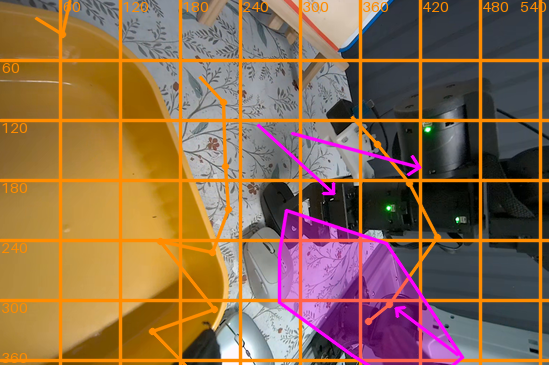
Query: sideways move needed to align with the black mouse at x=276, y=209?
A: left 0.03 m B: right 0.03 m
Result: A
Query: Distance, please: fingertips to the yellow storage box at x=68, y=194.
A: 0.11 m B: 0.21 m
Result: B
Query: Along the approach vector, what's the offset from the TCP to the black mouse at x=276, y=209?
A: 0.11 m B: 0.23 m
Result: B
